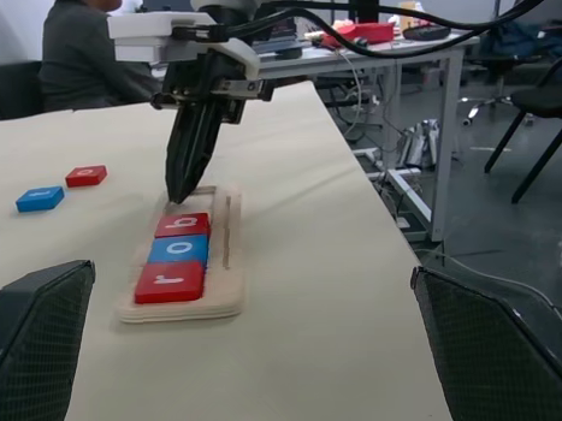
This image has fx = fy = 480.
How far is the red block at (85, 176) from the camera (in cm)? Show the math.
Physical size ≈ 3.7 cm
Endpoints: (65, 179), (105, 174)
Apparent size = √((105 - 65)² + (179 - 174)²) = 40 px
Distance from the camera = focal length × physical size / apparent size = 480 × 3.7 / 40 = 44.4 cm
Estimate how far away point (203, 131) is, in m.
0.34
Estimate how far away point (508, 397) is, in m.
0.07
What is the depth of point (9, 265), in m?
0.31
